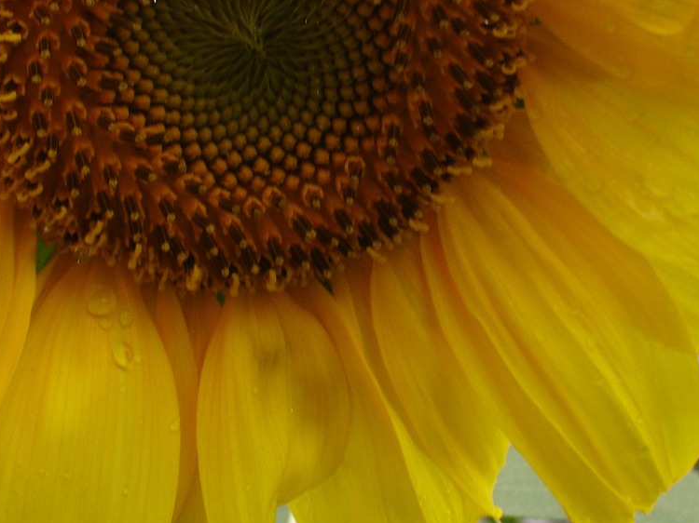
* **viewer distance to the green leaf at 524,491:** 35.2 centimetres
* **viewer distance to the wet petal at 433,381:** 28.8 centimetres
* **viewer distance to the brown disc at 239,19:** 29.0 centimetres
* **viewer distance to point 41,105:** 28.1 centimetres
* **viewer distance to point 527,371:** 28.0 centimetres
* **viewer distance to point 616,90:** 28.1 centimetres
